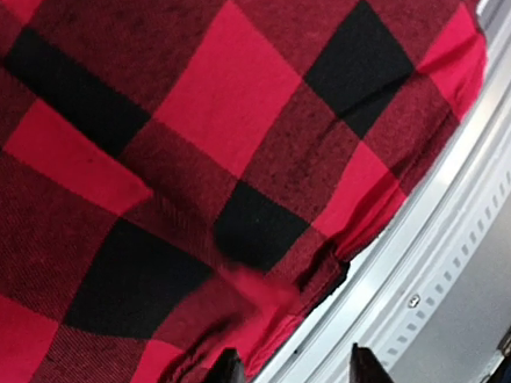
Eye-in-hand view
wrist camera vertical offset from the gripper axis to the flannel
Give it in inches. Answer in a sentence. The TCP, moving up or down in the tool frame to center on the flannel, needs to go 2.3 in up.
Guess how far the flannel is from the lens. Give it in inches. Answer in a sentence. From the look of it, the flannel is 4.4 in from the camera.
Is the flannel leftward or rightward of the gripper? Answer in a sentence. The lateral correction needed for the flannel is to the left.
